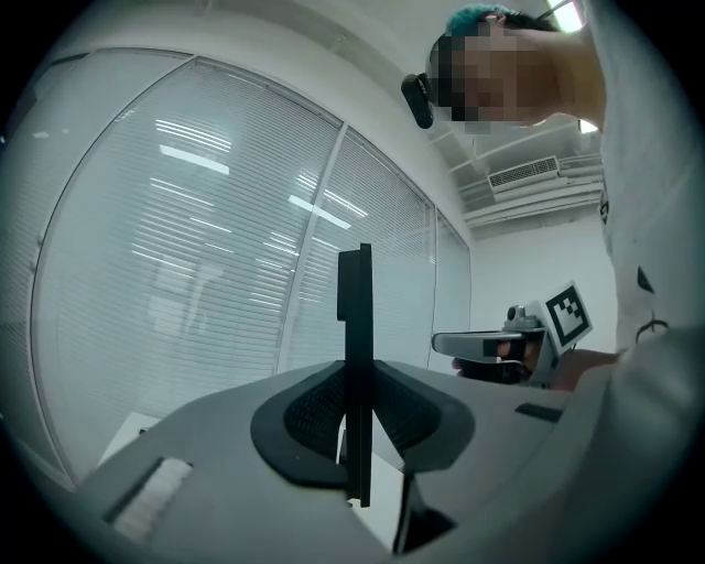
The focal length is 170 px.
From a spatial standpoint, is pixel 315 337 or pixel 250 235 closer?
pixel 250 235

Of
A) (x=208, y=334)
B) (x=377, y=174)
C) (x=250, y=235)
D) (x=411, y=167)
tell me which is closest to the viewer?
(x=208, y=334)

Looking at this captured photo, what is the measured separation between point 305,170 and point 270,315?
67.0 centimetres

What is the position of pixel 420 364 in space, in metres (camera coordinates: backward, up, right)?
(-1.073, -0.596, 0.476)

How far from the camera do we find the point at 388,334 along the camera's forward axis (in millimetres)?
906

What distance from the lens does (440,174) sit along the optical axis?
1.67 metres

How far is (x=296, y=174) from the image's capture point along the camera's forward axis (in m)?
0.66

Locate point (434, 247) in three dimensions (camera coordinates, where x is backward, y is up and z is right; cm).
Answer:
(-133.2, 29.1, 69.5)

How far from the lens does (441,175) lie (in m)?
1.69

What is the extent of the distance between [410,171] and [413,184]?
12.2 centimetres

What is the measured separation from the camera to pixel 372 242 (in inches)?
35.50

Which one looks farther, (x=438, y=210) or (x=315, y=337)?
(x=438, y=210)

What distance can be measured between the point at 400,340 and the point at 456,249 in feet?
4.39

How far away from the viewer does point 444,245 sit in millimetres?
1468

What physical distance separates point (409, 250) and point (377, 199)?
0.40 m

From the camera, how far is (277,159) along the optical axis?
0.60 metres

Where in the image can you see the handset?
(354, 321)

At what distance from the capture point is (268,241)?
22.84 inches
